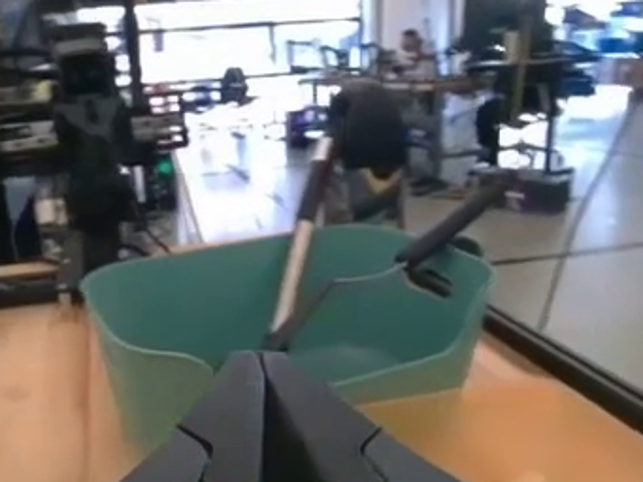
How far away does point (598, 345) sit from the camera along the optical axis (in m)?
2.460

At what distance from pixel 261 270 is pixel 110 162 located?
0.172 meters

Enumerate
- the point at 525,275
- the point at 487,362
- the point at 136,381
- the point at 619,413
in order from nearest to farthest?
the point at 136,381
the point at 619,413
the point at 487,362
the point at 525,275

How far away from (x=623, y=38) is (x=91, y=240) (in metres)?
5.161

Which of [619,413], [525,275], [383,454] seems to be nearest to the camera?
[383,454]

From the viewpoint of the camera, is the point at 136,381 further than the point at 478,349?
No

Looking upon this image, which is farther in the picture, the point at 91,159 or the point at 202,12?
the point at 202,12

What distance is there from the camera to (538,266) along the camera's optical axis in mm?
3234

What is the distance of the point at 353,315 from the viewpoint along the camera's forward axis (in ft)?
1.701

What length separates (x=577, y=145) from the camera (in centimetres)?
489.1

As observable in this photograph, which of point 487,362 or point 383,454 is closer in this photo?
point 383,454

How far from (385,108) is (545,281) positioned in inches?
104.86

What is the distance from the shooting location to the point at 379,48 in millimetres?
5110

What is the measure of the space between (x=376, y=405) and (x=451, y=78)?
173.22 inches

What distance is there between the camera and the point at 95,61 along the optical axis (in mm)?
560

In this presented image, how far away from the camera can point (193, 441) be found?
6.8cm

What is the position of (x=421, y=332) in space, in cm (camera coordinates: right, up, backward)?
(7.5, -7.2, -49.4)

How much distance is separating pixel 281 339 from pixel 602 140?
16.334 feet

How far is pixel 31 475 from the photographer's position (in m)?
0.400

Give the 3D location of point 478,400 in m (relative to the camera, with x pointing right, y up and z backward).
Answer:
(0.100, -0.105, -0.421)

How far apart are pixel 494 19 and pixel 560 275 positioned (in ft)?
6.549

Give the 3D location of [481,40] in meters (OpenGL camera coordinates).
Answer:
(1.027, 1.325, -4.378)

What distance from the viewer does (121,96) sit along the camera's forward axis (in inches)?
23.11
